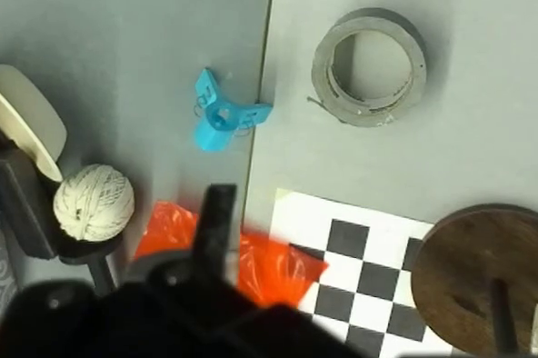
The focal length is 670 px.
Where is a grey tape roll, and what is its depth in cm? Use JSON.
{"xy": [358, 112], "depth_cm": 61.9}
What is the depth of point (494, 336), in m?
0.623
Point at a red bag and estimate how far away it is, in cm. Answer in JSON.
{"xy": [281, 271], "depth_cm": 72.0}
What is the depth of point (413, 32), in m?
0.608
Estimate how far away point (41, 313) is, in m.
0.104
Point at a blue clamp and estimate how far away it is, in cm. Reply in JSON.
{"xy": [229, 116], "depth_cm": 63.2}
